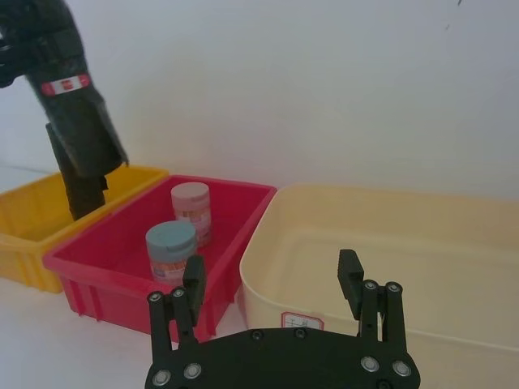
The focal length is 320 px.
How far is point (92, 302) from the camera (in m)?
0.311
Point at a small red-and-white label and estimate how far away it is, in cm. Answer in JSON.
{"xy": [60, 87], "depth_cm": 28.9}
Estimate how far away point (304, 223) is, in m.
0.469
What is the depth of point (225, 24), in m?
0.448
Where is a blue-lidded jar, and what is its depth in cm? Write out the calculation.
Location: (172, 239)
Endpoints: (147, 253), (195, 253)
Size in pixels = 195 - 147 = 48 px
Physical size: about 4.5 cm
Depth = focal length * physical size / size in pixels = 320 * 4.5 / 48 = 30.0 cm
